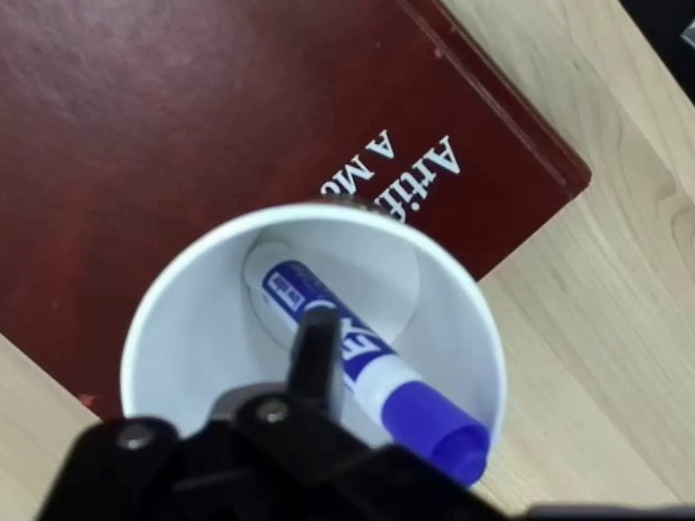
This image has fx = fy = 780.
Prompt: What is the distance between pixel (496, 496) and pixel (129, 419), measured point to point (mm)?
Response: Approximately 268mm.

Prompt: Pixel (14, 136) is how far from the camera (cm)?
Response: Pixel (14, 136) sits about 27.5cm away.

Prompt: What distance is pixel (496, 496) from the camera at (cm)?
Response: It's about 34.6cm away.

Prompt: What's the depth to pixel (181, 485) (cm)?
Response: Close to 11.0cm.

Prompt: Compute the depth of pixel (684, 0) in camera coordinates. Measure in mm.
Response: I'd estimate 1120mm.

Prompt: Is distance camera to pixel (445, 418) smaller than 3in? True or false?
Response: False

